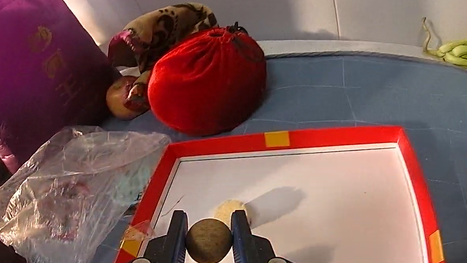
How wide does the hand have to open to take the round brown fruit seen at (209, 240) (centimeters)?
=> 2.2 cm
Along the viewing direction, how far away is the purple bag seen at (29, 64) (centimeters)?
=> 27.2 cm
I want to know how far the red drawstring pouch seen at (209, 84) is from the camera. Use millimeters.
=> 278 mm
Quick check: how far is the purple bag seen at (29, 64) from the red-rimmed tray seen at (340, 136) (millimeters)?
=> 412 mm
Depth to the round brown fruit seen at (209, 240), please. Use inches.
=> 4.0 in
